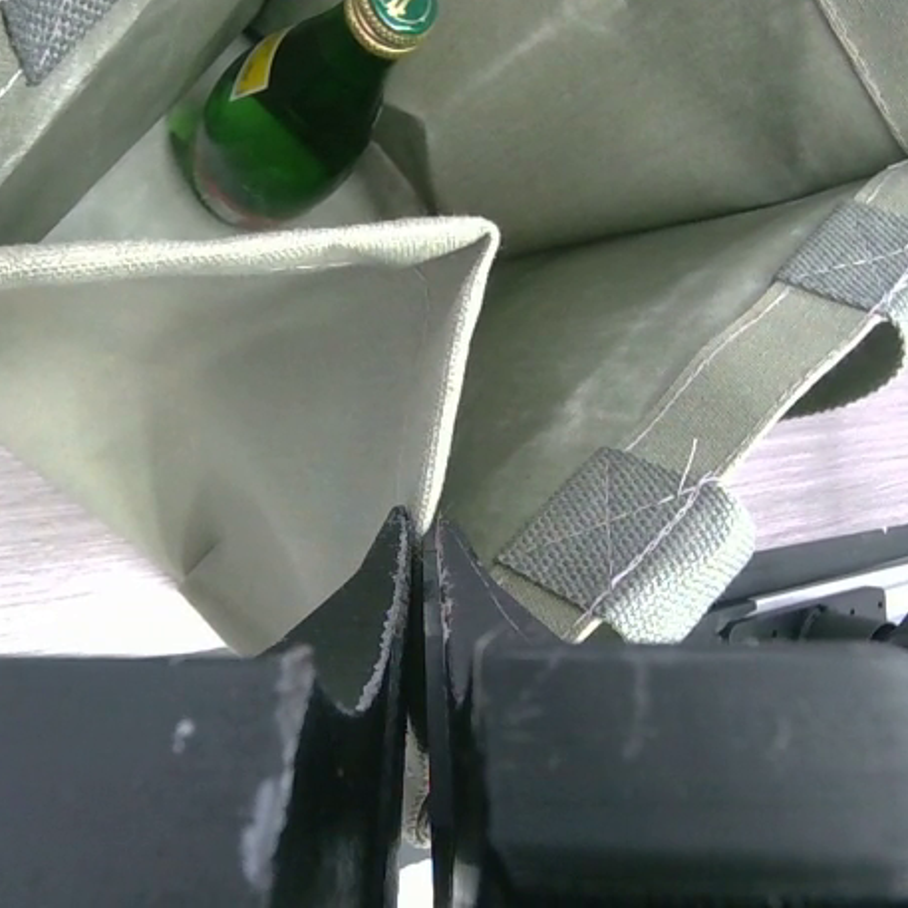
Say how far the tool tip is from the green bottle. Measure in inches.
8.6 inches

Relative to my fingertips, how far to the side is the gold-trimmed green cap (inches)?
Left 0.4 inches

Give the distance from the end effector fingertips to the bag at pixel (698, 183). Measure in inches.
8.3 inches

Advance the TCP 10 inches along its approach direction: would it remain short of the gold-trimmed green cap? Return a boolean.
False

